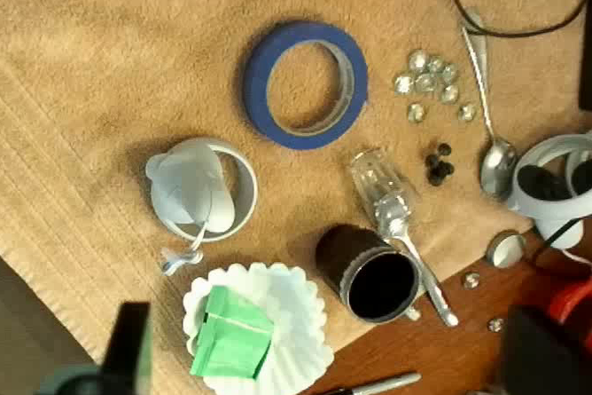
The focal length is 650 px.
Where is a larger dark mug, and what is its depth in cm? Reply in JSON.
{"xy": [370, 273], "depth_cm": 61.0}
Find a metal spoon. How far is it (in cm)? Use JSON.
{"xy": [497, 169], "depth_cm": 65.8}
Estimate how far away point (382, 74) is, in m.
0.592
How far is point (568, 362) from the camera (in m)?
0.130
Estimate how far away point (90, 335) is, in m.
0.628
